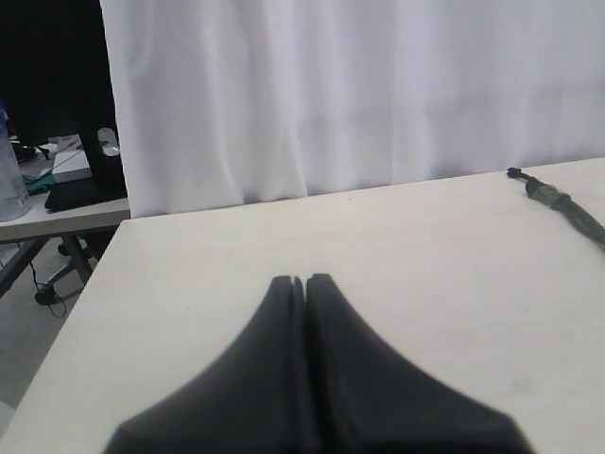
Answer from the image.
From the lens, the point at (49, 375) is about 42.0 cm away.
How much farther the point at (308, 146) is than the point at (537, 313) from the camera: 25.6 cm.
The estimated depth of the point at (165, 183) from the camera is 68.9 cm.
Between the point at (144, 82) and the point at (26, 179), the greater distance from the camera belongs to the point at (26, 179).
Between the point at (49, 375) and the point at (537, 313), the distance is 44.4 cm.
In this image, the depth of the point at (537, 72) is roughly 67.8 cm.
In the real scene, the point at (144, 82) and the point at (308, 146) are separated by 24.1 cm, point to point.
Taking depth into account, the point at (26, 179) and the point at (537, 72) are 87.6 cm apart.
